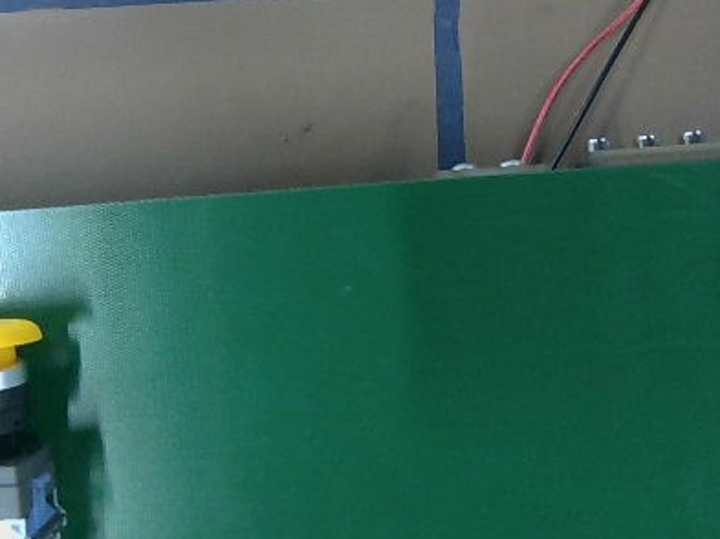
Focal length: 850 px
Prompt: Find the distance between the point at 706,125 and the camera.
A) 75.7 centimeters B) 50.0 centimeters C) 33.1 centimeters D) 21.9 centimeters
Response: C

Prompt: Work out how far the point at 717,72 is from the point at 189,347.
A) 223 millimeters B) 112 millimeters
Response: A

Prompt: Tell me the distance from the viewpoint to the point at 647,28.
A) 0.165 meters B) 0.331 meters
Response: B

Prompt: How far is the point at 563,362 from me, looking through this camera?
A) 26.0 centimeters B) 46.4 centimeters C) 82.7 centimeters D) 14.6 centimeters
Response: A

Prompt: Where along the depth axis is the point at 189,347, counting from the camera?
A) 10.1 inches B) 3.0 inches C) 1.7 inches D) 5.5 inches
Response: A

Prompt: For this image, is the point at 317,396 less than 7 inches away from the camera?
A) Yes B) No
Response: B

